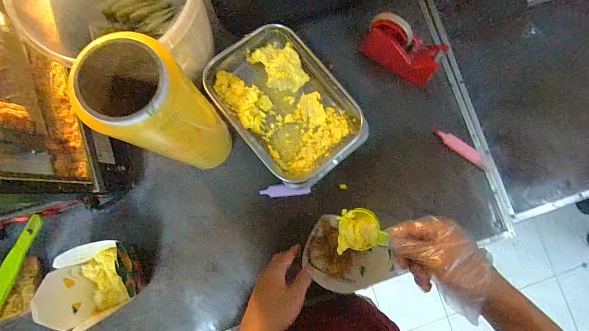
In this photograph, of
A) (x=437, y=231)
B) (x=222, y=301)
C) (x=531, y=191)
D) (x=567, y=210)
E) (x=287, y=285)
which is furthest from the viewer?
(x=567, y=210)

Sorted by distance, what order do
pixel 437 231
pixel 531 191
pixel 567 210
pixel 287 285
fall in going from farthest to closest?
pixel 567 210
pixel 531 191
pixel 287 285
pixel 437 231

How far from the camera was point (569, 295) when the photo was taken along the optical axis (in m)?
1.55

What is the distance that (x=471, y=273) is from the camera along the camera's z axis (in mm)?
306

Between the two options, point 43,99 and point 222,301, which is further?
point 222,301

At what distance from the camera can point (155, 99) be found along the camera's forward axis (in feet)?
0.89

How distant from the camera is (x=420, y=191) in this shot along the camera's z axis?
0.58m

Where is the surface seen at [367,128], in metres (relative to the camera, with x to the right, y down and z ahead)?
(0.145, -0.075, 0.562)

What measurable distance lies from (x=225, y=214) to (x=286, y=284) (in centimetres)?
22.6

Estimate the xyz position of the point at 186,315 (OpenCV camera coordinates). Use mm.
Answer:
(-209, 290, 545)

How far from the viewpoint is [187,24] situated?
38.3 cm

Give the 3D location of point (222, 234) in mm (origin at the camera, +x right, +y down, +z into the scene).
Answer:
(-146, 141, 569)

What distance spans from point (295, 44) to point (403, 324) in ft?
4.91

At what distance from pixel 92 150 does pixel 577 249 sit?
219.0 centimetres

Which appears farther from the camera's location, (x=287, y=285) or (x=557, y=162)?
(x=557, y=162)

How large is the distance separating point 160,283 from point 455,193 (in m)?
0.62

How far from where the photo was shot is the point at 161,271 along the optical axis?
21.82 inches

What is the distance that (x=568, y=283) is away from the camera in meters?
1.55

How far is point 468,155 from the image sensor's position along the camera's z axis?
58.8 centimetres

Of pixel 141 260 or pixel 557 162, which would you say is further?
pixel 557 162

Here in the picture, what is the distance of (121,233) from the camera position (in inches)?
21.18

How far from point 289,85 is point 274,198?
23.9 cm

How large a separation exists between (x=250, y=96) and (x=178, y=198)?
25.2cm
